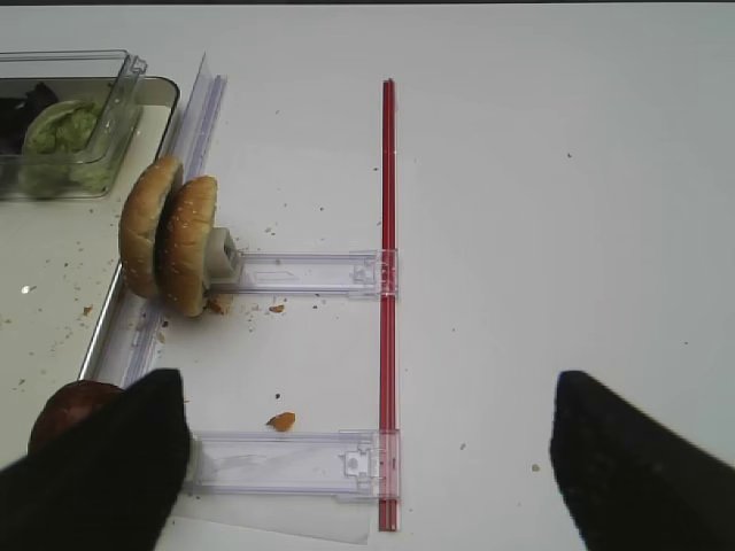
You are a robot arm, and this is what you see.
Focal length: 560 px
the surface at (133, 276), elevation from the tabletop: 5.8 cm.
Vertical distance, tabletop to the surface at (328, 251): 0.0 cm.
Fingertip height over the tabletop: 22.1 cm.
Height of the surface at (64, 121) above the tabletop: 2.6 cm.
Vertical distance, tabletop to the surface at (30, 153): 2.2 cm.
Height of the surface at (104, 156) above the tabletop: 2.2 cm.
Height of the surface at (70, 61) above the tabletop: 3.9 cm.
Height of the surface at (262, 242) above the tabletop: 0.0 cm.
